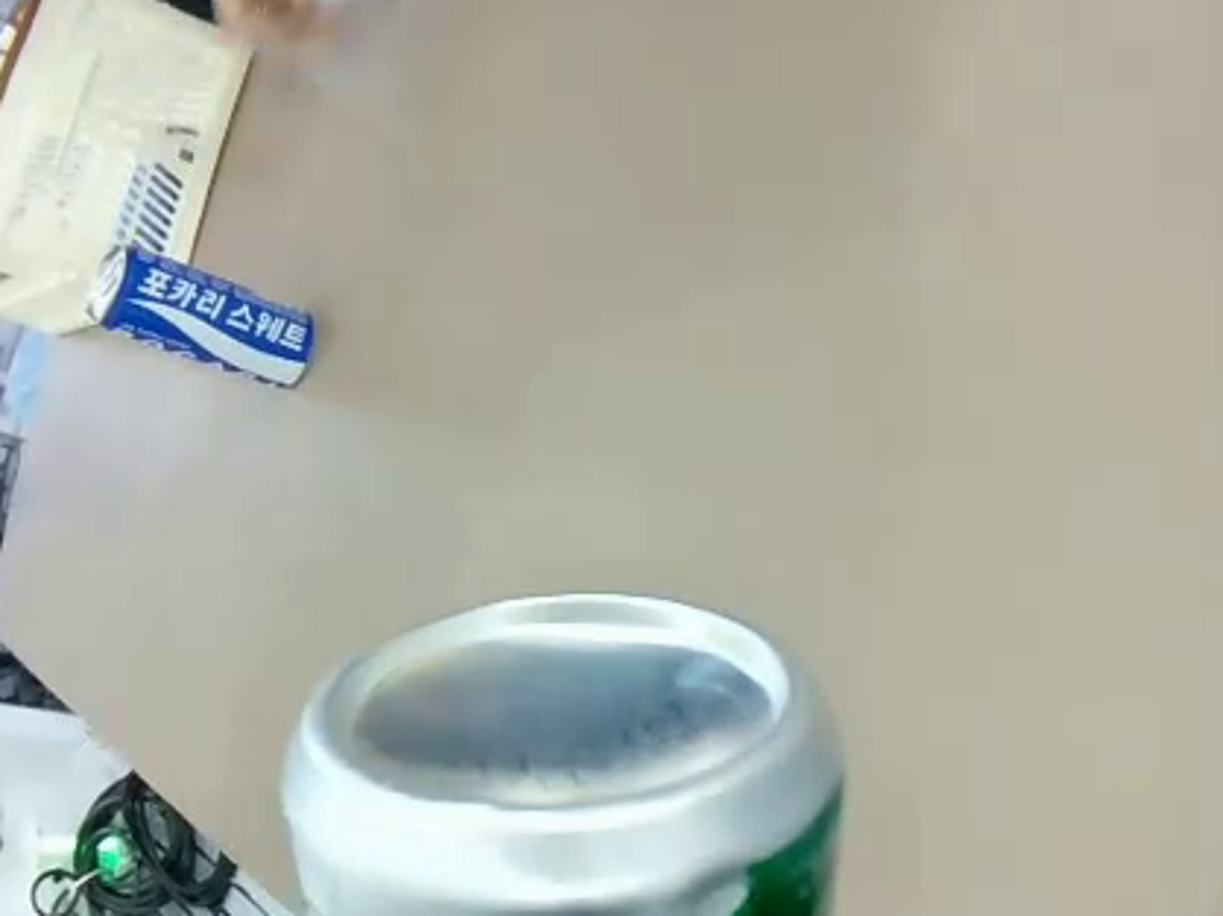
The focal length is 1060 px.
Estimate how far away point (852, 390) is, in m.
0.313
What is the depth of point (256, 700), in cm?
57.9
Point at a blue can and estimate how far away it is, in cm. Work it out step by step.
Position in the image: (179, 308)
Opposite edges: (191, 355), (217, 277)
Apparent size = √((217 - 191)² + (355 - 277)²) = 82 px
Actual size ≈ 4.6 cm
Distance from the camera = focal length · actual size / apparent size = 1060 · 4.6 / 82 = 59.5 cm
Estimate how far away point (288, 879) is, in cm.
52.0
